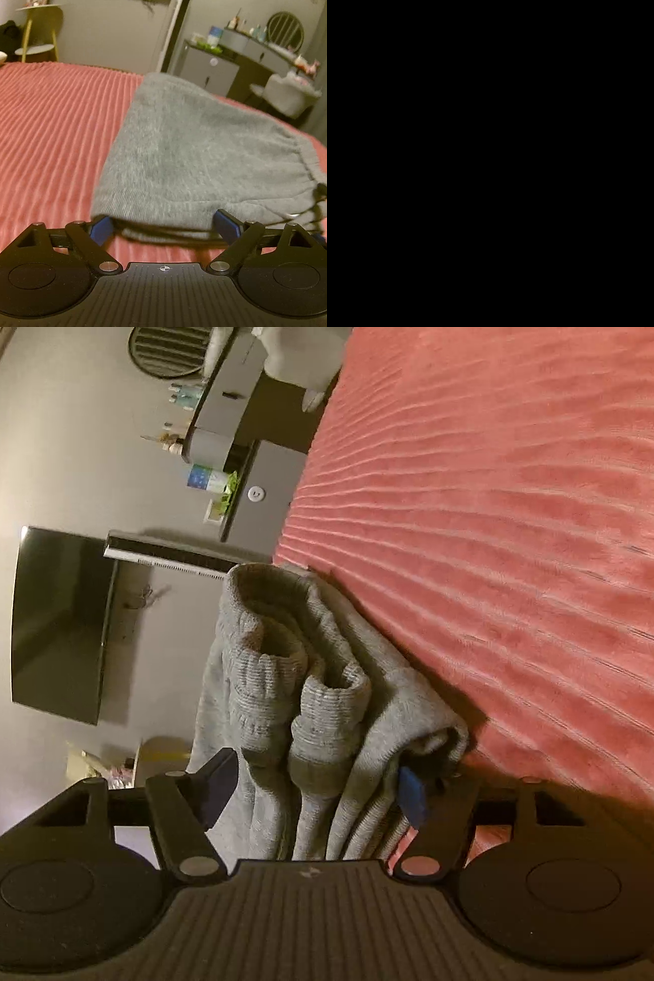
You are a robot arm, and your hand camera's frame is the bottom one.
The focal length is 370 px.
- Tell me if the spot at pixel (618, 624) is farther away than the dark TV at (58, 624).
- no
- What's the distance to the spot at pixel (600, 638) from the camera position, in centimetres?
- 8.8 cm
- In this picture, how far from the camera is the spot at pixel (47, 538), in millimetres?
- 1312 mm
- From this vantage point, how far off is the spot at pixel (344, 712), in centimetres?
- 13.4 cm
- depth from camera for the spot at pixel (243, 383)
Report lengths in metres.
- 1.013 m
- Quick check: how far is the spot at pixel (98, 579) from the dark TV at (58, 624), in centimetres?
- 31.7 cm
